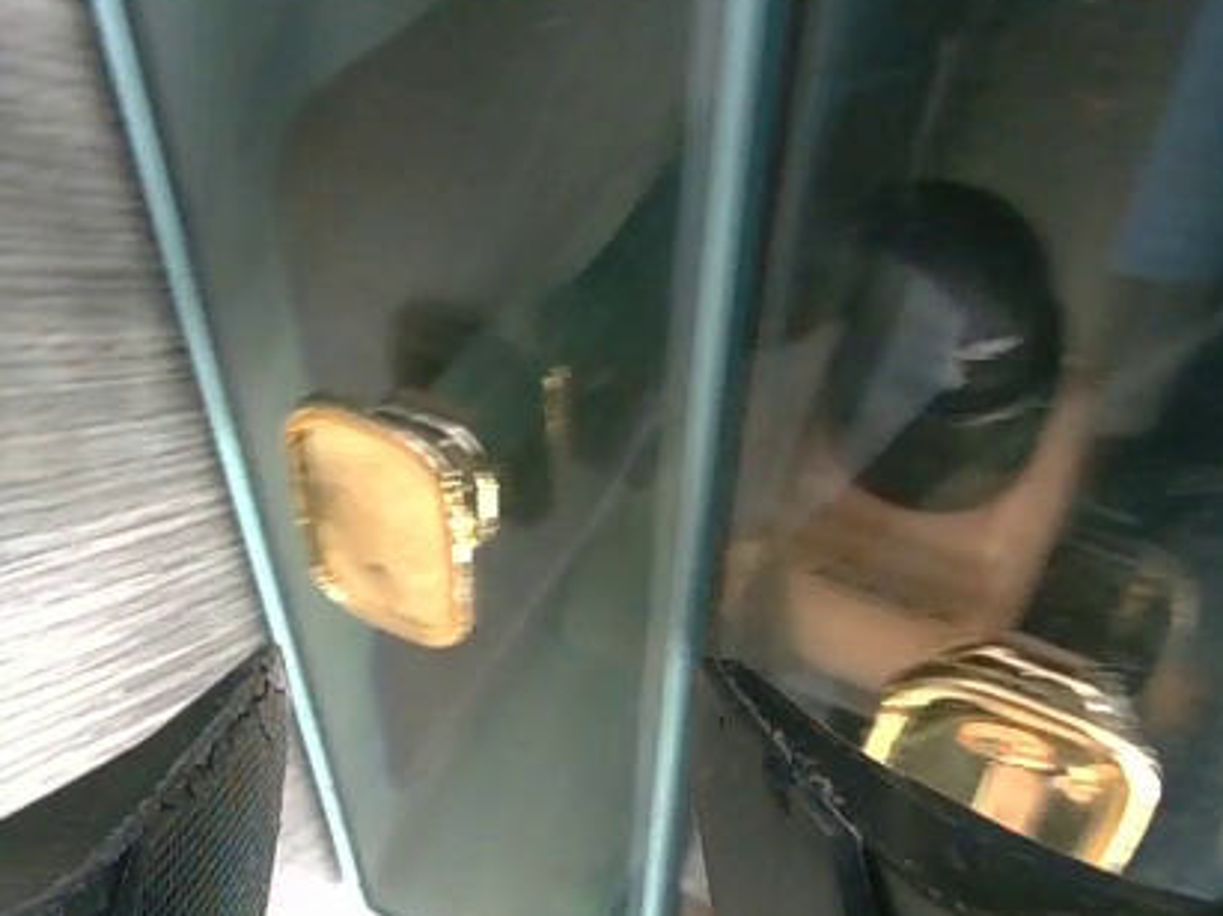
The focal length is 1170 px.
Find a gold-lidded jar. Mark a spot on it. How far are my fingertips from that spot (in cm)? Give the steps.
Where the fingertips would meet: at (500, 676), depth ≈ 14.9 cm
Gold-lidded jar: at (1004, 727), depth ≈ 11.5 cm
Forward = object depth - fingertip depth = 11.5 - 14.9 = -3.4 cm
Right of the fingertips ≈ 5.0 cm
Down from the fingertips ≈ 0.1 cm
Straight-line distance = √(forward² + right² + down²) = √((-3.4)² + 5.0² + 0.1²) = 6.0 cm
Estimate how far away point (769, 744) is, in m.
0.11
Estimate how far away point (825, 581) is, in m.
0.14
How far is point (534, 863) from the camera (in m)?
0.23
